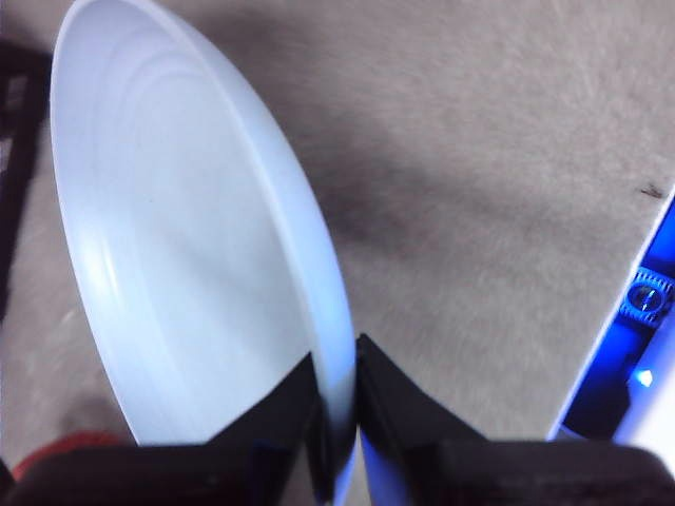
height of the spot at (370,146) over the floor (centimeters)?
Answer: approx. 0 cm
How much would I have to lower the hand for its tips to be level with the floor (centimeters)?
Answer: approx. 12 cm
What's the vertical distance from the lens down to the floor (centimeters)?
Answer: approx. 23 cm
